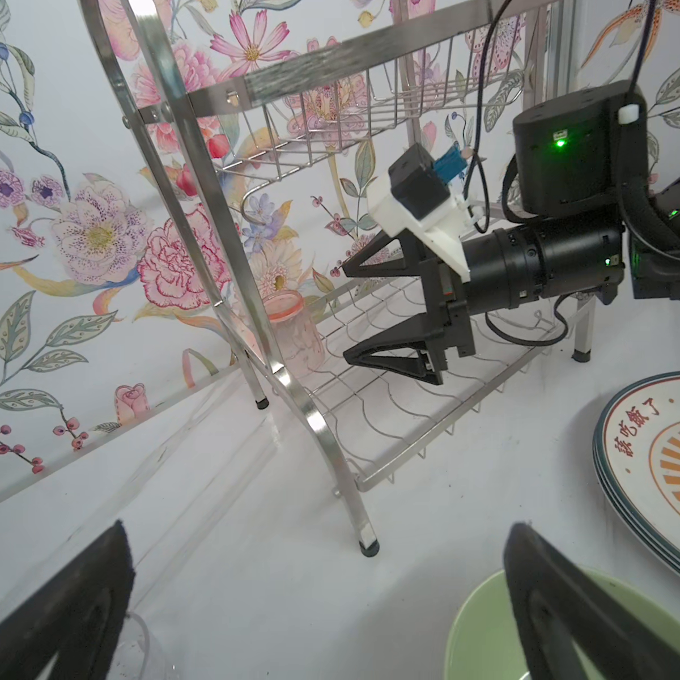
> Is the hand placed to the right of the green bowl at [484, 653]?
nope
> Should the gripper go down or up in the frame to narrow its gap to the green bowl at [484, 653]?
down
